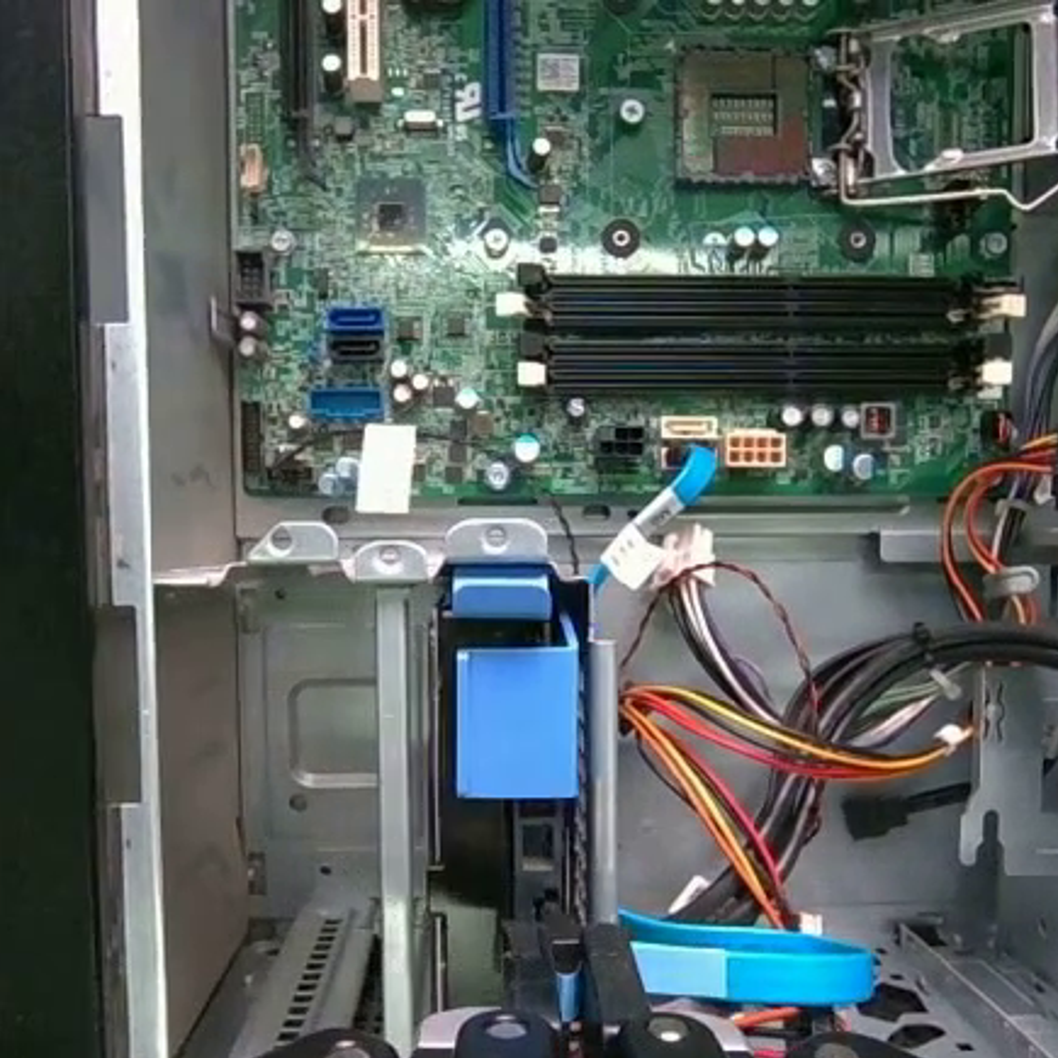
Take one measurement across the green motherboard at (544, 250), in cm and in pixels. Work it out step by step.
True span ≈ 24.1 cm
Edge pixels: (234, 250), (1008, 250)
Apparent span = 1008 − 234 = 774 px
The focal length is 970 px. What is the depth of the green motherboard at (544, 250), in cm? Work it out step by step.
Depth = focal length × true span ÷ apparent span = 970 × 24.1 ÷ 774 = 30.2 cm
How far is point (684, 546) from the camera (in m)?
0.307
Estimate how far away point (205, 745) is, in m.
0.274
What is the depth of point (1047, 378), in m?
0.298
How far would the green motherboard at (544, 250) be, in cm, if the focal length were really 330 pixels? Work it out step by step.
Depth = focal length × true span ÷ apparent span = 330 × 24.1 ÷ 774 = 10.3 cm
